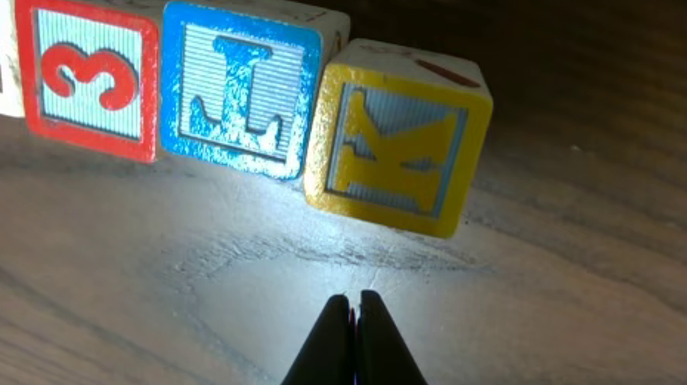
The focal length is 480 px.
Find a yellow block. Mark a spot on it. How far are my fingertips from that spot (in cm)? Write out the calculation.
Where the fingertips would meet: at (344, 334), depth ≈ 9.5 cm
Yellow block: at (390, 180), depth ≈ 8.8 cm
Forward = object depth − fingertip depth = 8.8 − 9.5 = -0.7 cm
Right of the fingertips ≈ 0.8 cm
Down from the fingertips ≈ -3.1 cm
Total distance = √(forward² + right² + down²) = √((-0.7)² + 0.8² + (-3.1)²) = 3.3 cm
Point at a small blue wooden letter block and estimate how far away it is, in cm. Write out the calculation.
Position in the image: (250, 43)
Edge pixels: (163, 64), (314, 96)
Size in pixels = √((314 − 163)² + (96 − 64)²) = 154 px
Real size ≈ 2.9 cm
Depth = focal length × real size / size in pixels = 480 × 2.9 / 154 = 9.0 cm
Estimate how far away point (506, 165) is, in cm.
11.4
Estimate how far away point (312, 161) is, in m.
0.09
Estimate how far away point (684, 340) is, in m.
0.12
